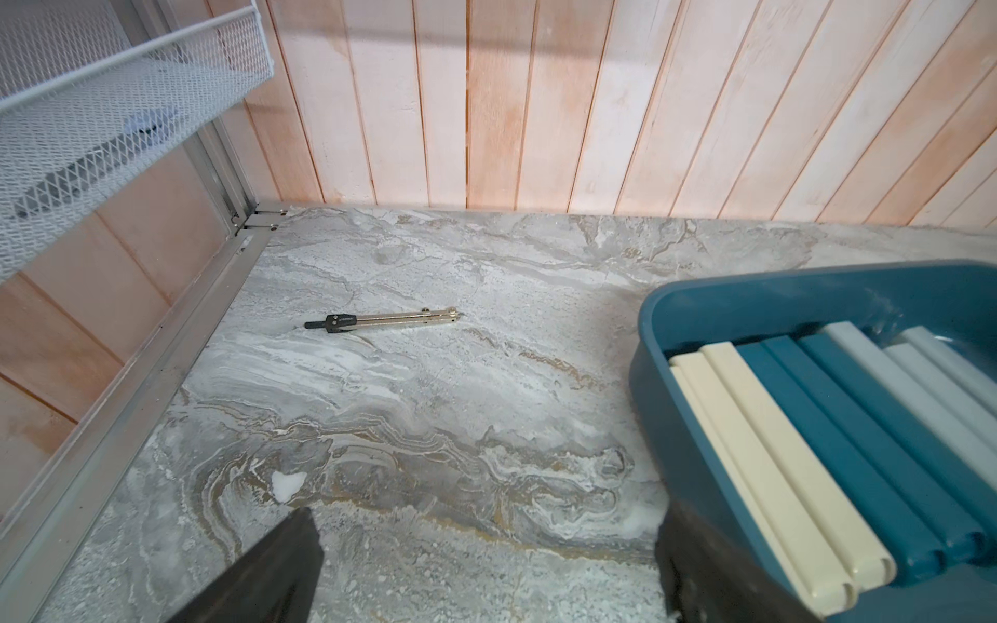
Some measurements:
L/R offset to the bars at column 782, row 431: 183 mm right
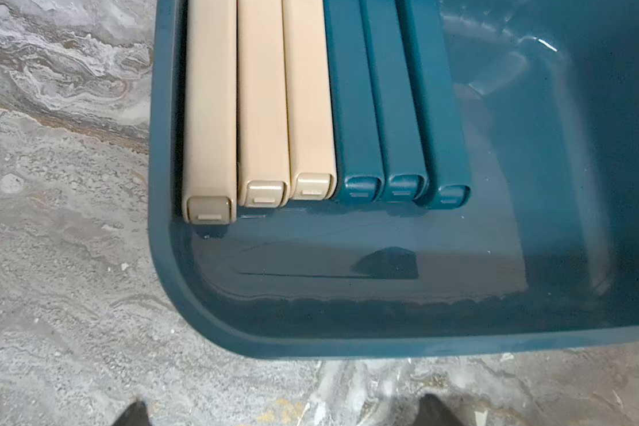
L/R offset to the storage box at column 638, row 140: 255 mm right
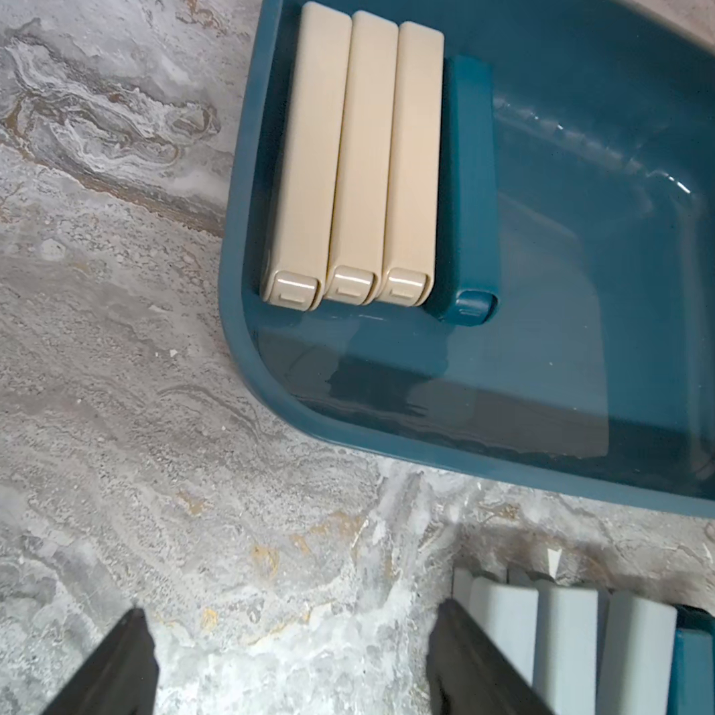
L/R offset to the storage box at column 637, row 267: 227 mm right
